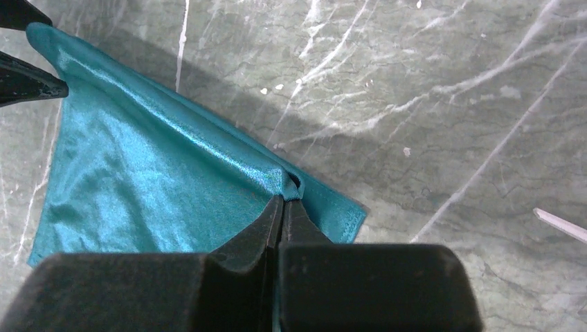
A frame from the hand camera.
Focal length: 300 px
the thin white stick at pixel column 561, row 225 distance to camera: 0.143 m
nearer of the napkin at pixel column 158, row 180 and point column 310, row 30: point column 310, row 30
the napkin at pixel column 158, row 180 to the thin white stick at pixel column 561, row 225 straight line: 0.248 m
